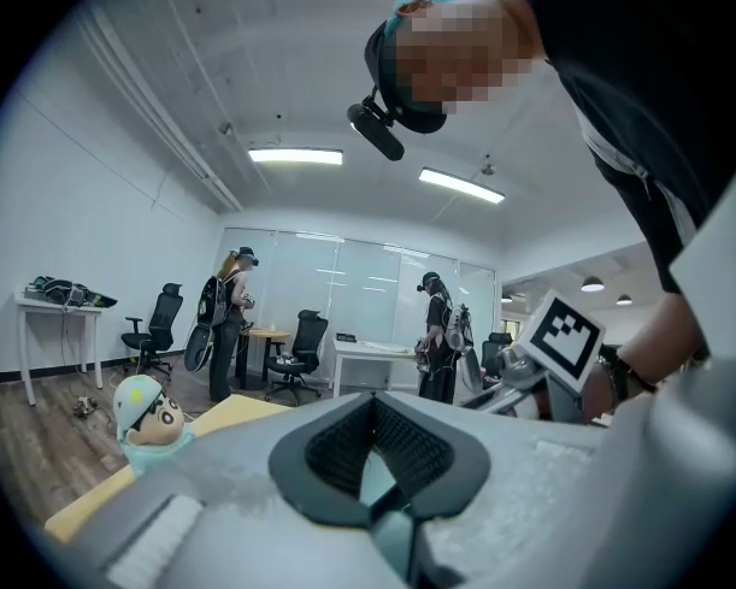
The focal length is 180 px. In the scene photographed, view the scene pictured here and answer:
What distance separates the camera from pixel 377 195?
294.5 cm

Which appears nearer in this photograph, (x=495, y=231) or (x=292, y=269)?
(x=292, y=269)

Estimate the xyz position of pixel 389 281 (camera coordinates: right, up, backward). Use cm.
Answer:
(33.6, 20.6, -280.6)

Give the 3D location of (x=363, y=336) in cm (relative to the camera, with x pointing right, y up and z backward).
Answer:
(-7.1, -62.7, -265.8)

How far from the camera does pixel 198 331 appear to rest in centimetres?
121.3

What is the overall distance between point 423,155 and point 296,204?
83.01 inches

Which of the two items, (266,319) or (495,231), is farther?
(495,231)

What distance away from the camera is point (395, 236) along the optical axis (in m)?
2.907

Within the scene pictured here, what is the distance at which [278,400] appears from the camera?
5.595 feet

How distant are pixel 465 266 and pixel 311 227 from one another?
2.704m

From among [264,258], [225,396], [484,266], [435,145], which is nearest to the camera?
[225,396]

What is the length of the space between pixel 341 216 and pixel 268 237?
4.098ft

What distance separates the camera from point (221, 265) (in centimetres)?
253.4

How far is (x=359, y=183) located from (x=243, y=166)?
6.352ft

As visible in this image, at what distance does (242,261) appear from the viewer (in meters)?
1.575

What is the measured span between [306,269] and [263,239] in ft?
3.034

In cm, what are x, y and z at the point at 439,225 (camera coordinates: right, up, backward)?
(125.7, 122.1, -301.6)

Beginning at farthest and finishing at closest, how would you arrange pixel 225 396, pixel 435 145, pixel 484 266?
pixel 484 266 → pixel 435 145 → pixel 225 396

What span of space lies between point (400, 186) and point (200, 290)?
3.816m

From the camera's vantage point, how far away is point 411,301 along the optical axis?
2.805m

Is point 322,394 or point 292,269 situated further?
point 292,269

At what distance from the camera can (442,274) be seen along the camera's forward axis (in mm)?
2921

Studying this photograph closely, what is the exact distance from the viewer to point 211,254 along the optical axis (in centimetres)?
251.7
